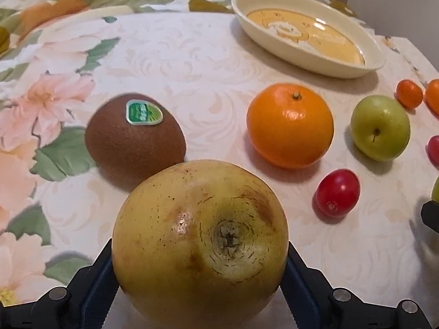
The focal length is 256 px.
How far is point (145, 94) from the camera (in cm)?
19.9
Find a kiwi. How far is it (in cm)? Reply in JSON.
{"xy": [136, 140], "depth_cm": 12.9}
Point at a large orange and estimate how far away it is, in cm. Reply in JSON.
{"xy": [289, 125], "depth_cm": 13.7}
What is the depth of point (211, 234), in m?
0.072
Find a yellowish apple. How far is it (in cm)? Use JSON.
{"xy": [200, 243], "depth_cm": 7.0}
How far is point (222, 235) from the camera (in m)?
0.073
